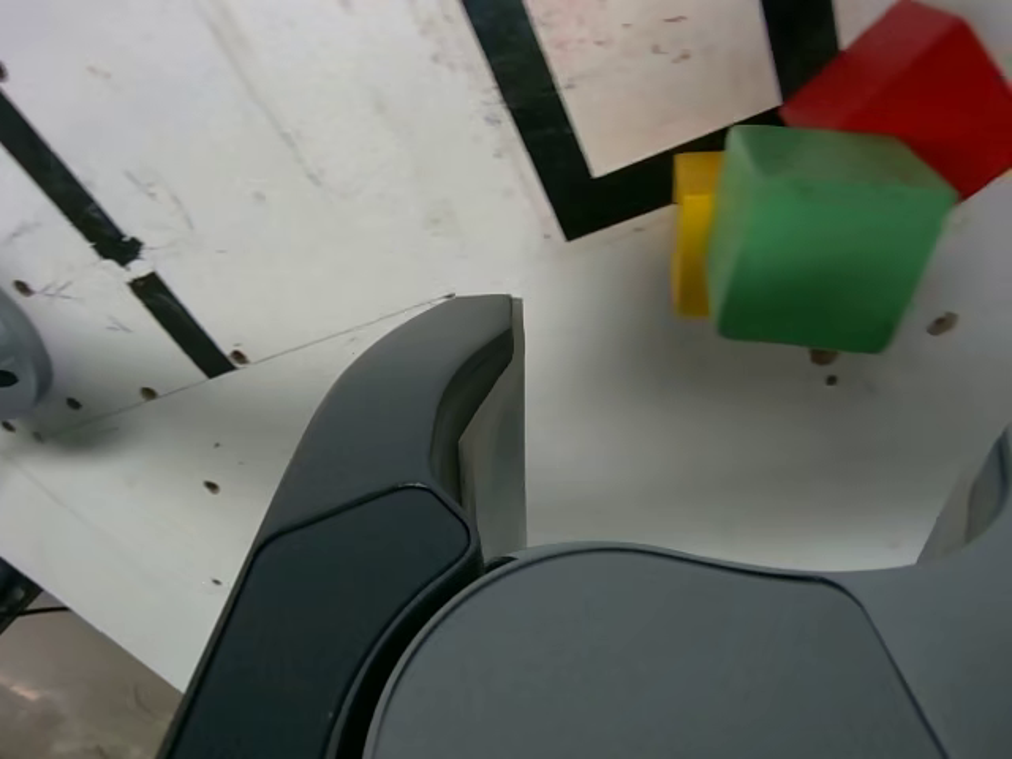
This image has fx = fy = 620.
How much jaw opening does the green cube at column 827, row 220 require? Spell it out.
five centimetres
